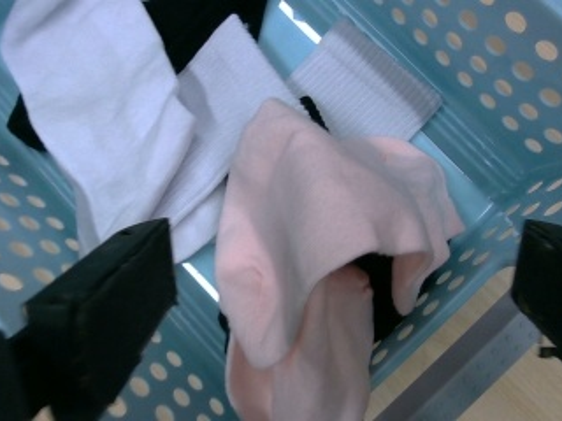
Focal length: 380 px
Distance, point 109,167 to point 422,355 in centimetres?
18.3

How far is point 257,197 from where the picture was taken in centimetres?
14.6

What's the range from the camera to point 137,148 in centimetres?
18.5

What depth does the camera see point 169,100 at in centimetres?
17.7

